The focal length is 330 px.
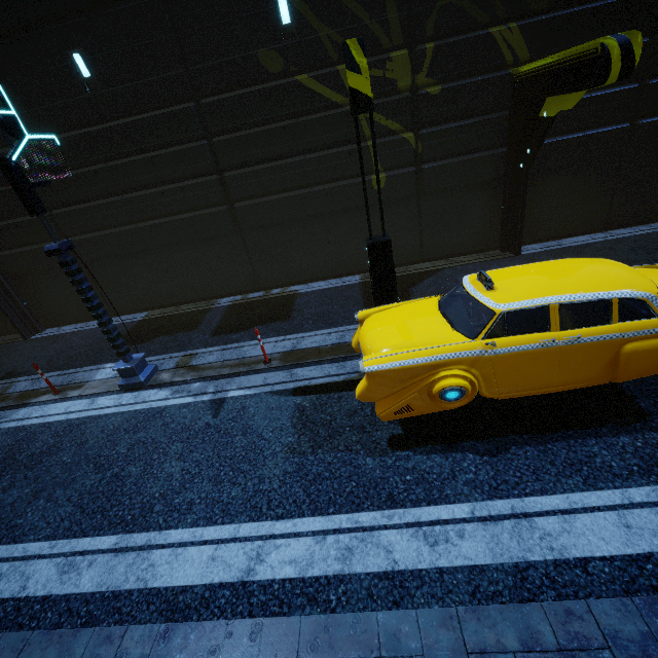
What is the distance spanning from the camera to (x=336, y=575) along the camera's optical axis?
389 centimetres

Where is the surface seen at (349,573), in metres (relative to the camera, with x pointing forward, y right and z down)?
(3.88, 0.24, 2.88)

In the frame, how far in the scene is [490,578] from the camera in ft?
11.7

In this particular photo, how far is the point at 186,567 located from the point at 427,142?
11.1 metres

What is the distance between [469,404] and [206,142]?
999cm

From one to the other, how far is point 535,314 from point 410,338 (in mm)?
1831

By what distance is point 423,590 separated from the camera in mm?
3604

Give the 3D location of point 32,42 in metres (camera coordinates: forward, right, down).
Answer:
(8.77, -7.91, -7.64)

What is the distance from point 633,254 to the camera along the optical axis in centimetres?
912

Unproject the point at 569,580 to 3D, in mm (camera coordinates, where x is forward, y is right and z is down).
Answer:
(3439, 2510, 2628)

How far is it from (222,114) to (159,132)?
6.42 feet

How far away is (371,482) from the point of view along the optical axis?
4809 mm

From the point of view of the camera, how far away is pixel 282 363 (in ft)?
25.7

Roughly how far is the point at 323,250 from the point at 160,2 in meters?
7.54

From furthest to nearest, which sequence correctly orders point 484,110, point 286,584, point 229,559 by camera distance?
point 484,110
point 229,559
point 286,584

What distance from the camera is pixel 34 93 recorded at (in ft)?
30.6

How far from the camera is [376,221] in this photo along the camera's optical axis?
11.0 m

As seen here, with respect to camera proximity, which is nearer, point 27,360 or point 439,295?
point 439,295

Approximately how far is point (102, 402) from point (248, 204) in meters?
6.97

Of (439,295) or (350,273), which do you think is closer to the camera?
(439,295)

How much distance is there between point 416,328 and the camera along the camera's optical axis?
16.1ft

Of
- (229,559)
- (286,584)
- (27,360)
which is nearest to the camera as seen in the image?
(286,584)
